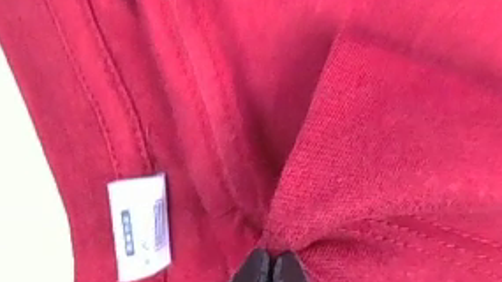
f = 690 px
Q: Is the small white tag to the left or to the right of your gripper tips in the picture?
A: Left
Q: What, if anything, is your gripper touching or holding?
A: The dark gripper tips are touching or pinching red fabric.
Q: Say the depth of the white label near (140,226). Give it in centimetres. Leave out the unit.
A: 18.3
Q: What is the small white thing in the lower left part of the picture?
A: A fabric tag with printing
